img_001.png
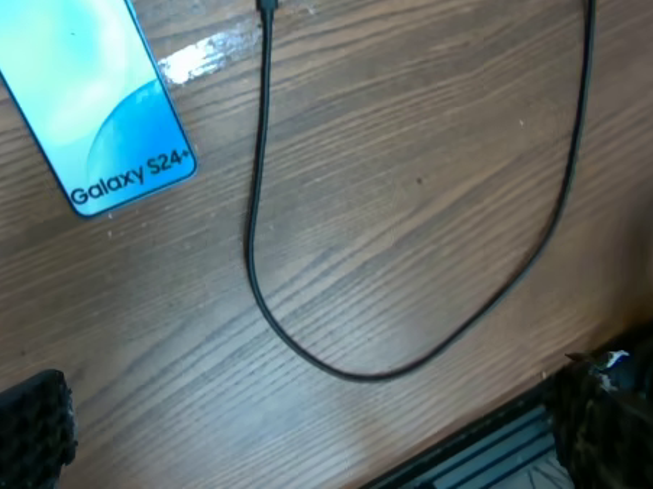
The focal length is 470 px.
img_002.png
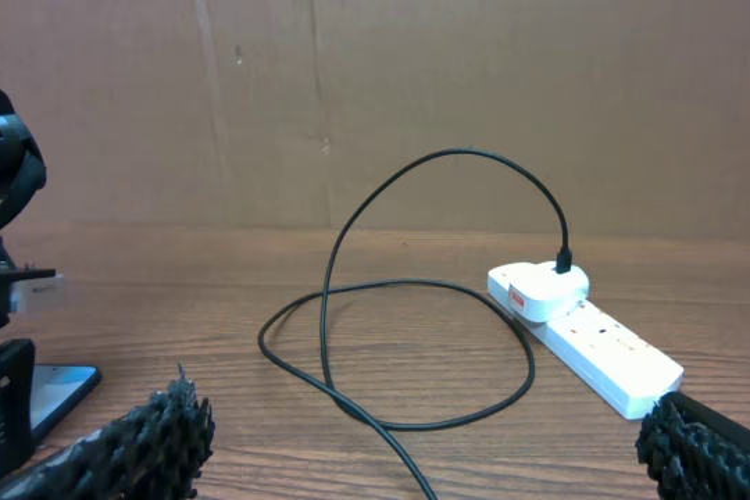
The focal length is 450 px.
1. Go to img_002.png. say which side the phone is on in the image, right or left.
Left
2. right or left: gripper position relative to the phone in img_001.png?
Right
